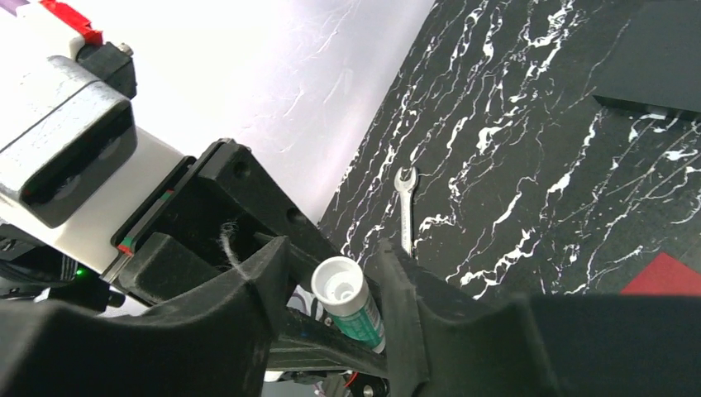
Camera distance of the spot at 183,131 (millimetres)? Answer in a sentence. From where the picture was taken, the spot at 183,131 is about 601 mm away.
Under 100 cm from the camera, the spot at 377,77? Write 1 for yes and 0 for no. 1
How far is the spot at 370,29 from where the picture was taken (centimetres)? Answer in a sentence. The depth of the spot at 370,29 is 66.4 cm.
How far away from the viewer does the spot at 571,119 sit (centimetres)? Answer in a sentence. In camera coordinates, the spot at 571,119 has a depth of 41.1 cm.
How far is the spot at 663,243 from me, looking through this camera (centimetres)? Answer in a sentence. Along the camera's viewing axis, the spot at 663,243 is 32.3 cm out.
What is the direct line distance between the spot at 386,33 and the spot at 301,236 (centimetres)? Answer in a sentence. The spot at 386,33 and the spot at 301,236 are 62.4 cm apart.
